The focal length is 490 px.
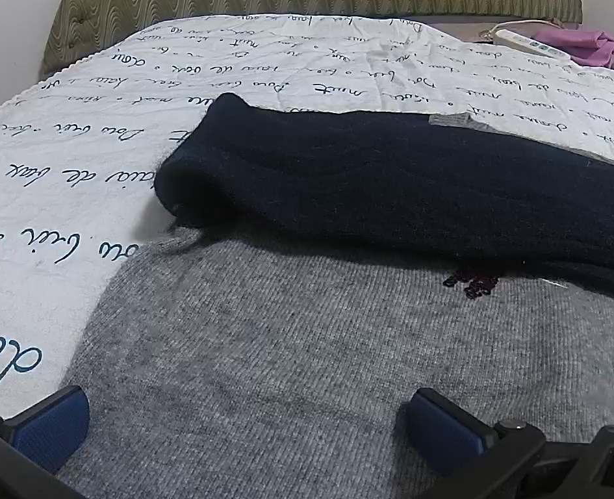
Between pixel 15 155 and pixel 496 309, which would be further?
pixel 15 155

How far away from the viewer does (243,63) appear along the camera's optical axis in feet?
1.65

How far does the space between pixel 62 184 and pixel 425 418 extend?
23.5 centimetres

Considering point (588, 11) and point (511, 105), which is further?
point (588, 11)

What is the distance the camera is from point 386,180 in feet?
0.73

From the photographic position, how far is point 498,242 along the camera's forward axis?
0.655ft

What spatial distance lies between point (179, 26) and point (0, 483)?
720mm

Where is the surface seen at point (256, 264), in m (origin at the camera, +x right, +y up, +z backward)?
(-0.019, -0.006, -0.188)

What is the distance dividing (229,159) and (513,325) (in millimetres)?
150

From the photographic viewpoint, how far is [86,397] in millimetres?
127

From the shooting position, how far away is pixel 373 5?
3.647 feet

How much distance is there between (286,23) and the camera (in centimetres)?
67.6

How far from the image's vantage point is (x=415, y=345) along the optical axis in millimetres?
157

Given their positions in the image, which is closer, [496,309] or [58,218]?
[496,309]

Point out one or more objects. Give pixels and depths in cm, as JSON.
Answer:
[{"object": "small grey knit sweater", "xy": [289, 362], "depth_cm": 15.1}, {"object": "power strip", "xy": [531, 41], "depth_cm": 90.4}]

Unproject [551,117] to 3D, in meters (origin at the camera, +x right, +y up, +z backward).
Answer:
(0.231, 0.126, -0.409)

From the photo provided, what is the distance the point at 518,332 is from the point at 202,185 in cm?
14.0

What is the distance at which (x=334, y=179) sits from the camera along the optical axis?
0.23 metres
